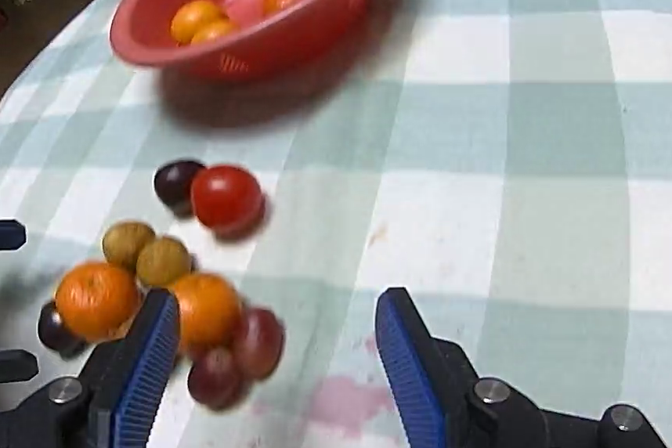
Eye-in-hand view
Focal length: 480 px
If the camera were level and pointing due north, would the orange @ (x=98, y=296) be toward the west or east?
West.
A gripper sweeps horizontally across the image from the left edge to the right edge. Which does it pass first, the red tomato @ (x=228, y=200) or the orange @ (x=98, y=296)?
The orange.
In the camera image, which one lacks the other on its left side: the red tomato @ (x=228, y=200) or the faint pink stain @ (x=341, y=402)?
The red tomato.
